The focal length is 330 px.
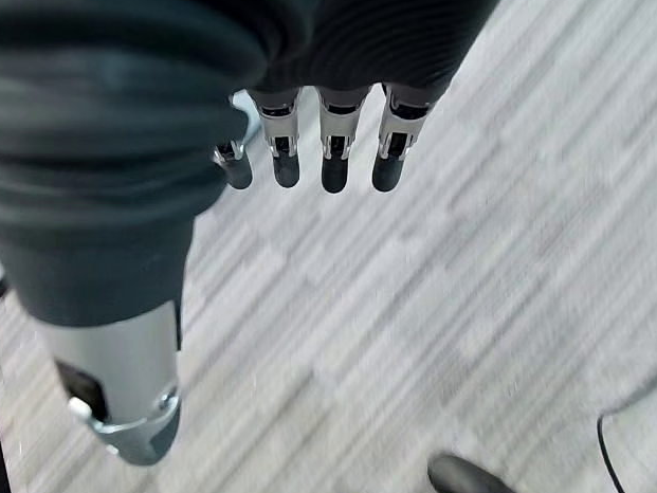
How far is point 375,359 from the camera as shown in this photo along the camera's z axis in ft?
1.91

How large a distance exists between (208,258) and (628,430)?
2.673 feet

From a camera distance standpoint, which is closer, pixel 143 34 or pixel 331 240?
pixel 143 34

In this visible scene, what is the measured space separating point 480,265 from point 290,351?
382 mm

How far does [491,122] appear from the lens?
65.5 centimetres

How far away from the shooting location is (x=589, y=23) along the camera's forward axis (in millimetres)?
654

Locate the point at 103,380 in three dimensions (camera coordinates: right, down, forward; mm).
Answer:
(-41, 25, 58)

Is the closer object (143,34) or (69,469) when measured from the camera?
(143,34)

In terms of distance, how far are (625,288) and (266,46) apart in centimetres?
61.0

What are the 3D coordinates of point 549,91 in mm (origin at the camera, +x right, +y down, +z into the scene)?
(393, -275, 635)

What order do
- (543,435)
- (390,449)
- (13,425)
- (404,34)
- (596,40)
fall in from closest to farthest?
(404,34) → (543,435) → (390,449) → (596,40) → (13,425)

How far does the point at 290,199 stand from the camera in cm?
78.2

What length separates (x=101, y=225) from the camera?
0.05m

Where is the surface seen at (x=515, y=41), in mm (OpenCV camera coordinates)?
(366, -401, 700)

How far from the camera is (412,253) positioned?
2.043 ft

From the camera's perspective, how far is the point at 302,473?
56.7 cm

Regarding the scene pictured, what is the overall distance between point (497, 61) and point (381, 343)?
0.59 m

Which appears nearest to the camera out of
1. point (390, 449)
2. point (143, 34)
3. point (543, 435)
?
point (143, 34)

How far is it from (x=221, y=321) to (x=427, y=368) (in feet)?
1.48

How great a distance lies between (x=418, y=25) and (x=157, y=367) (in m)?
0.10

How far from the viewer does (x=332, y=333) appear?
62.9 centimetres

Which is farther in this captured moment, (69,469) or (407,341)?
(69,469)

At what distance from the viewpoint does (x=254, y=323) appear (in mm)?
707
